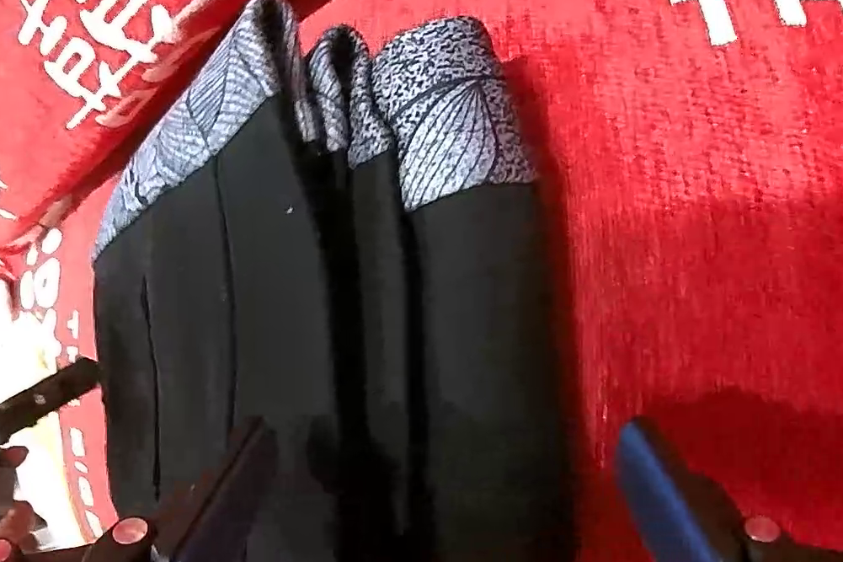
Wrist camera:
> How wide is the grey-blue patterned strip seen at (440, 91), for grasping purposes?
3.5 cm
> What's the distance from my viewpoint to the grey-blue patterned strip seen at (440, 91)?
13.4 cm
